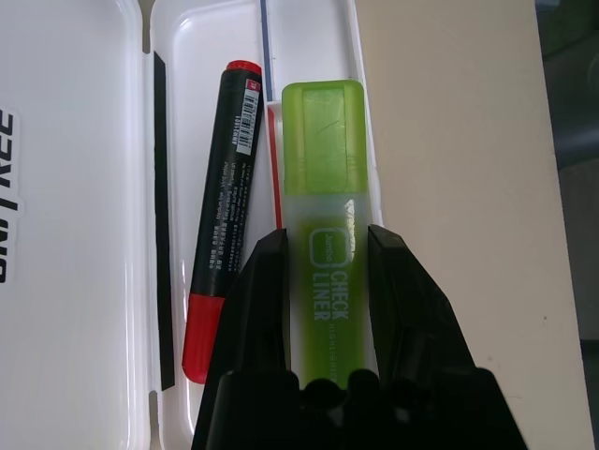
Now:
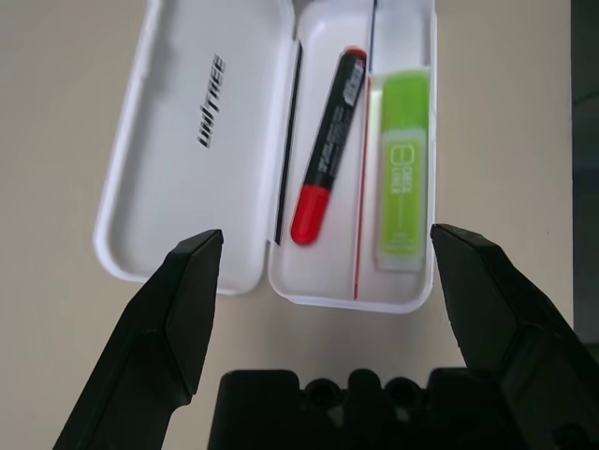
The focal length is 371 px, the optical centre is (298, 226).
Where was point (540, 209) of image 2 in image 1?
[529, 288]
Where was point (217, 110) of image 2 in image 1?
[16, 207]
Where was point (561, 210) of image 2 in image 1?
[556, 287]
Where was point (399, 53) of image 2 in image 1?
[308, 61]
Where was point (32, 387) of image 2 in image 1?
out of view
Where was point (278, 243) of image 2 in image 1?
[170, 384]
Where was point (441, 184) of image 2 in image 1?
hidden
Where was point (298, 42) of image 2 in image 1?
[153, 56]
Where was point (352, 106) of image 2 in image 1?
[249, 155]
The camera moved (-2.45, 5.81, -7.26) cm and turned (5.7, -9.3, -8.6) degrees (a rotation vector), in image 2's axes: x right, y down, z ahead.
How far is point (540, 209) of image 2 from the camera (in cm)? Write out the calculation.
In image 1: (529, 288)
Lens distortion: small
Without the rotation = (529, 288) rotated by (-5.7, 9.3, 8.6) degrees = (614, 382)
Disparity in y = 382 − 209 = 173 px
Pixels from centre = 382 − 226 = 156 px
Depth = (focal length × move down − pixels from centre × move ahead) ÷ disparity = (371 × 5.81 − 156 × (-7.26)) ÷ 173 = (2155.51 − (-1132.56)) ÷ 173 = 3288.07 ÷ 173 = 19.0 cm
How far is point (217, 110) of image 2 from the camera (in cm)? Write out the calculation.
In image 1: (16, 207)
Lens distortion: small
Without the rotation = (16, 207) rotated by (-5.7, 9.3, 8.6) degrees = (105, 210)
Disparity in x = 105 − 217 = -112 px
Pixels from centre = 105 − 298 = -193 px
Depth = (focal length × move right − pixels from centre × move ahead) ÷ disparity = (371 × (-2.45) − (-193) × (-7.26)) ÷ (-112) = (-908.95 − 1401.18) ÷ (-112) = -2310.13 ÷ (-112) = 20.6 cm
